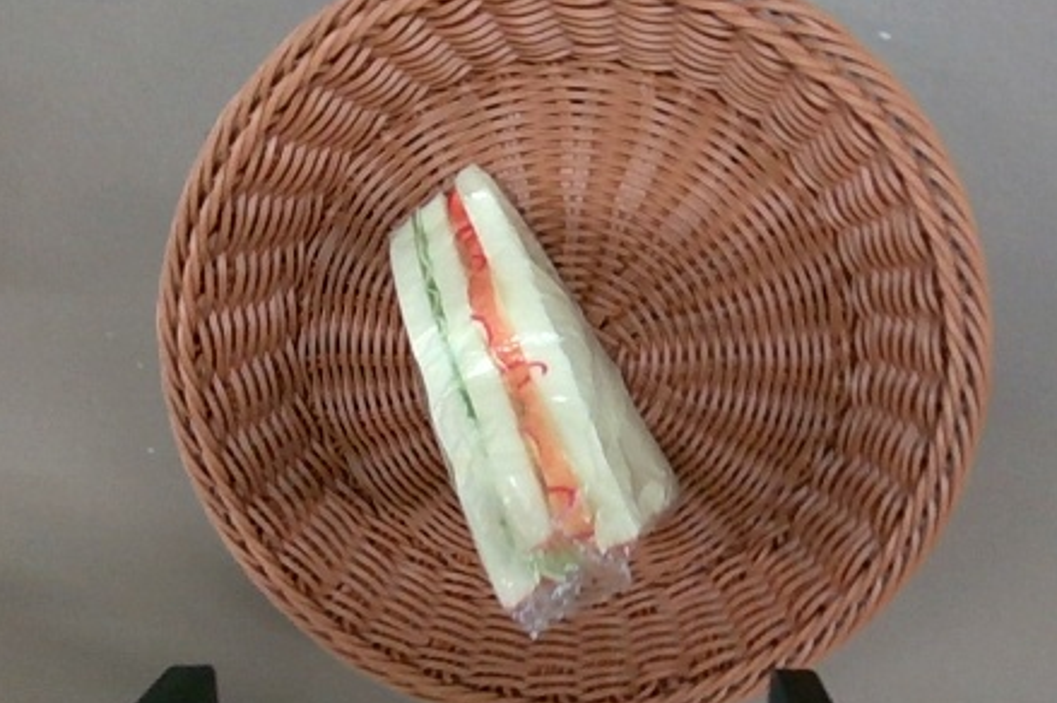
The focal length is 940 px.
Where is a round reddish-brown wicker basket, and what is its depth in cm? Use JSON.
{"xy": [805, 155], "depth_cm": 33.6}
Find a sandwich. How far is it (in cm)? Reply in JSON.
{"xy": [514, 396], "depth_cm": 29.1}
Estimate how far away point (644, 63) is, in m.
0.332
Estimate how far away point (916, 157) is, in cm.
30.0
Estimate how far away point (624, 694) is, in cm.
37.4
